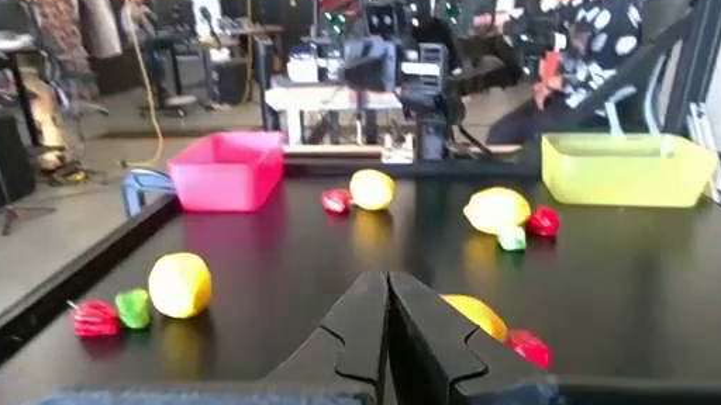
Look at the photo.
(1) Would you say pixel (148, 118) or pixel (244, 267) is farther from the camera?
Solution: pixel (148, 118)
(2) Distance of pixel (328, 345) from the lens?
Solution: 0.2 ft
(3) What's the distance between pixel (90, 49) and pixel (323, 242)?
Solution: 17.2 ft
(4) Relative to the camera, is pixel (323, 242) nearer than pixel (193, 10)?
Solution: yes
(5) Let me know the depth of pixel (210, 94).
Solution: 16.7 ft
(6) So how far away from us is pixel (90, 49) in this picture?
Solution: 15.3 ft
